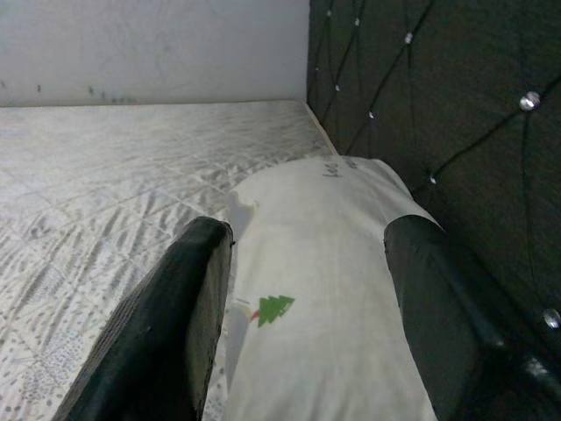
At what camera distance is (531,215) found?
1.234 feet

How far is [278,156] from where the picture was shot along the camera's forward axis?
100.9cm

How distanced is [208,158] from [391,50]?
556 millimetres

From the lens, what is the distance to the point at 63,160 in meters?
0.990

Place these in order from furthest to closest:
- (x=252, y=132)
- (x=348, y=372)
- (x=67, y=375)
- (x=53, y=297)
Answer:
(x=252, y=132) → (x=53, y=297) → (x=67, y=375) → (x=348, y=372)

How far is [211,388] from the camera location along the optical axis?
0.463 metres

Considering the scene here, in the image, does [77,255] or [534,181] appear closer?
[534,181]

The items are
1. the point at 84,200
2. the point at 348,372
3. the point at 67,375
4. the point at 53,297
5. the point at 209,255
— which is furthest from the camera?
the point at 84,200

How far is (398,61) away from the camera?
63.6 centimetres

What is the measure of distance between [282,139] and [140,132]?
1.527ft

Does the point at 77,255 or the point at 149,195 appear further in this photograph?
the point at 149,195

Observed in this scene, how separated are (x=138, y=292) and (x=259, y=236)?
43.7 centimetres

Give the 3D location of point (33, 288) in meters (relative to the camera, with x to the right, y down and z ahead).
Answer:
(-0.412, 0.136, 0.598)

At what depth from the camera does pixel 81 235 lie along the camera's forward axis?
2.348 ft

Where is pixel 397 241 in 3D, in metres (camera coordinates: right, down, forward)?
(0.033, 0.010, 0.100)

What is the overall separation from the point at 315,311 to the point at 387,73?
0.511 m

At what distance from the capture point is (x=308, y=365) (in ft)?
1.102

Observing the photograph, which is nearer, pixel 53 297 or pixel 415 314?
pixel 415 314

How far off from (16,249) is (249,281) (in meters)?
0.514

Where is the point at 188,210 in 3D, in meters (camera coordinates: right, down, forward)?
(-0.202, 0.009, 0.793)

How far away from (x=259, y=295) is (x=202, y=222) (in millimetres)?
349

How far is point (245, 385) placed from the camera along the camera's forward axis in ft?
1.130

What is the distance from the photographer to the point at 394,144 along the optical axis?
0.678 meters
